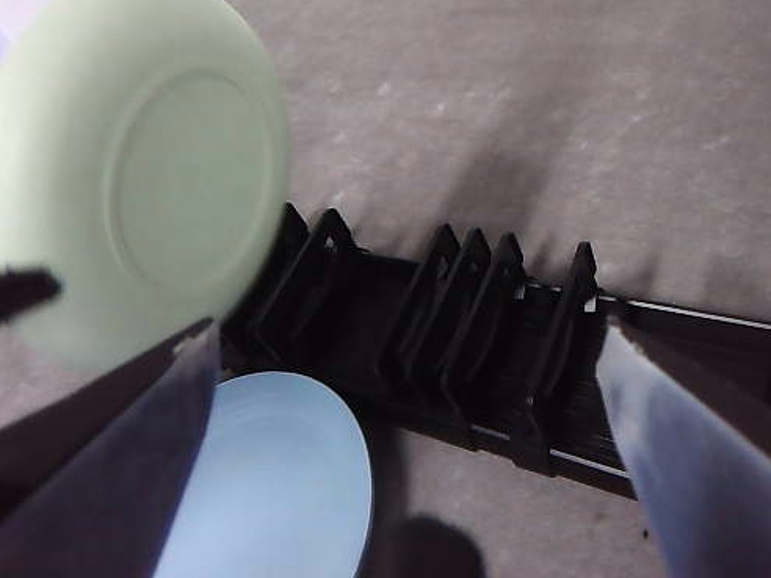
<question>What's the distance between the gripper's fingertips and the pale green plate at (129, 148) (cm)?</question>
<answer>23.7</answer>
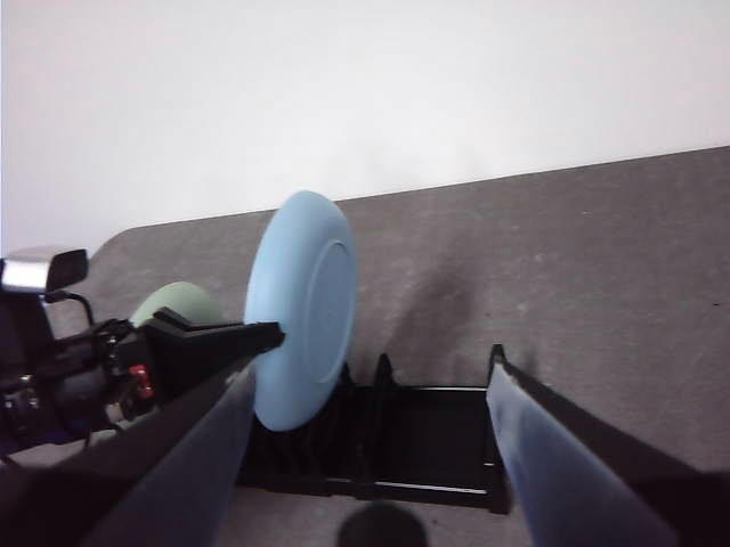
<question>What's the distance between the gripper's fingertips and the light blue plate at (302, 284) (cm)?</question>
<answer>24.6</answer>
